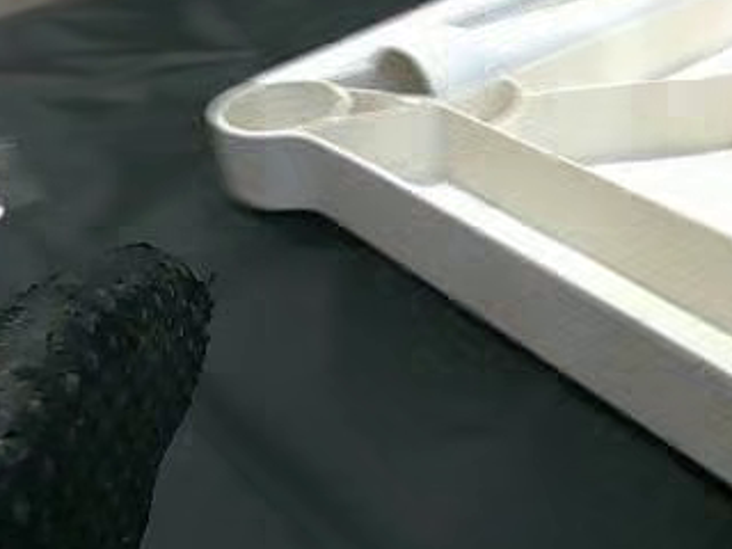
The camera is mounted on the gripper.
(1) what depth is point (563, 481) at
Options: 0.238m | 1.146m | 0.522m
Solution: 0.238m
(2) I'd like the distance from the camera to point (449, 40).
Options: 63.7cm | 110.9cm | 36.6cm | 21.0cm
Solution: 36.6cm
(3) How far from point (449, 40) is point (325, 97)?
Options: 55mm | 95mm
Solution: 55mm
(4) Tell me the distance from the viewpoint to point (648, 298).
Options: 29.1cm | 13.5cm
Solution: 29.1cm
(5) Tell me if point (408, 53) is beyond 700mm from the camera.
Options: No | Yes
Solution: No
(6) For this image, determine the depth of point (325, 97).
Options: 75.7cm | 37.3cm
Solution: 37.3cm
